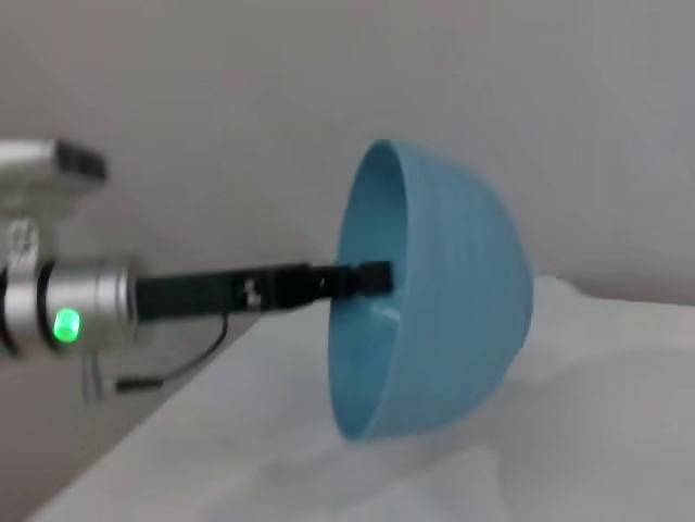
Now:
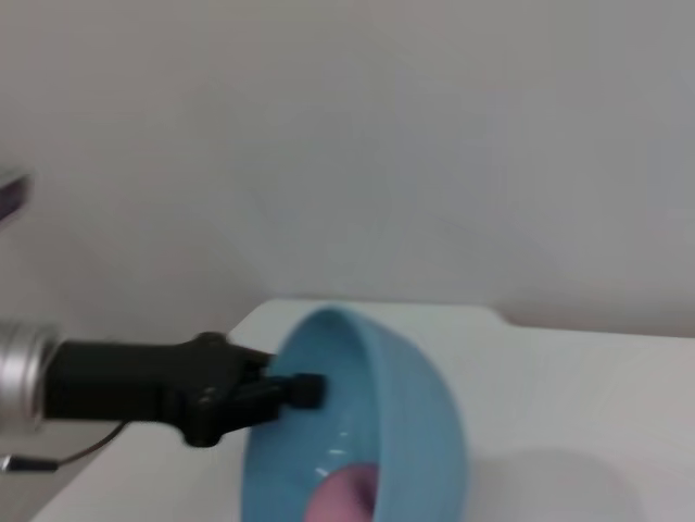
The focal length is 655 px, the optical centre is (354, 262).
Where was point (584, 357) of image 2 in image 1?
[677, 329]
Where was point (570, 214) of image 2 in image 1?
[673, 174]
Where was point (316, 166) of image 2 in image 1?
[392, 117]
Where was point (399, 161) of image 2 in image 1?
[482, 112]
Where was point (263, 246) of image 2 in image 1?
[330, 200]
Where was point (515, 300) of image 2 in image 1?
[599, 266]
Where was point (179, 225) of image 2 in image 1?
[245, 176]
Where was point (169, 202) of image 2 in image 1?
[237, 152]
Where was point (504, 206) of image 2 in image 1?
[597, 163]
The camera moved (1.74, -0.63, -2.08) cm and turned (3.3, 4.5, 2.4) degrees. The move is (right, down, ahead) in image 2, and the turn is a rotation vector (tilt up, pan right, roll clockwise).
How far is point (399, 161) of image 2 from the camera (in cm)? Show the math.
In image 1: (482, 112)
Lens distortion: small
Without the rotation = (482, 112) rotated by (-3.3, -4.5, -2.4) degrees = (423, 149)
Shift in x = 423 - 399 = 24 px
Pixels from centre = 423 - 354 = 69 px
Depth = (focal length * move right - pixels from centre * move ahead) / shift = (655 * 1.74 - 69 * (-2.08)) / 24 = (1139.7 - (-143.52)) / 24 = 1283.22 / 24 = 53.5 cm
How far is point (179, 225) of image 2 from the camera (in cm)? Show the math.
In image 1: (245, 176)
Lens distortion: small
Without the rotation = (245, 176) rotated by (-3.3, -4.5, -2.4) degrees = (189, 219)
Shift in x = 189 - 179 = 10 px
Pixels from centre = 189 - 354 = -165 px
Depth = (focal length * move right - pixels from centre * move ahead) / shift = (655 * 1.74 - (-165) * (-2.08)) / 10 = (1139.7 - 343.2) / 10 = 796.5 / 10 = 79.7 cm
